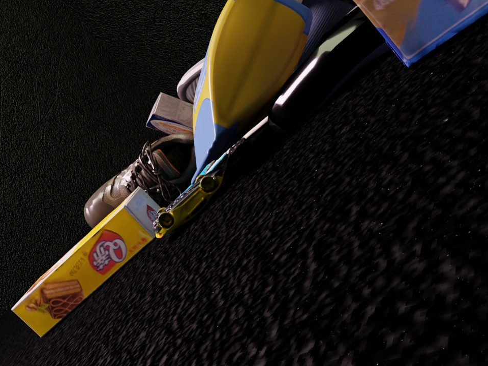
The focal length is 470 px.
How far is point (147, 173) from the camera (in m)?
0.690
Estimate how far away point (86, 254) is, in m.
0.648
